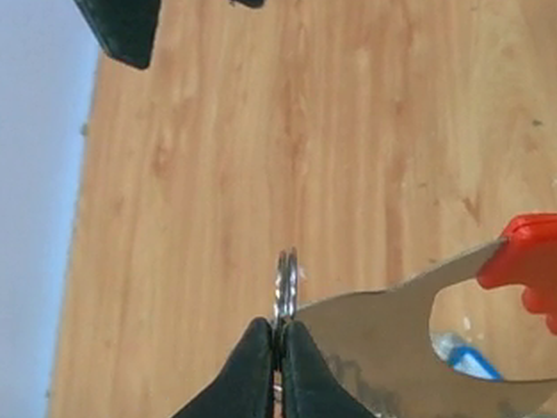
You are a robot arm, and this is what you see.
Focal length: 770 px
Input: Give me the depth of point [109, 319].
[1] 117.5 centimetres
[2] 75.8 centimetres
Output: [2] 75.8 centimetres
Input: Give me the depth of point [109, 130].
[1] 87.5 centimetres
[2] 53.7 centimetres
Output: [1] 87.5 centimetres
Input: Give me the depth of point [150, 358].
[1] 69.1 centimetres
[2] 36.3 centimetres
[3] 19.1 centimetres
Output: [1] 69.1 centimetres
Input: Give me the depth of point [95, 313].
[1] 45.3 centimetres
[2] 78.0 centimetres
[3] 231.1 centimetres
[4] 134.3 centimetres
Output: [2] 78.0 centimetres
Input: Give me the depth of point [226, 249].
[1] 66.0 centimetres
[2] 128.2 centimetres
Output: [1] 66.0 centimetres
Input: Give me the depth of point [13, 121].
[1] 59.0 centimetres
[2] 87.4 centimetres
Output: [2] 87.4 centimetres
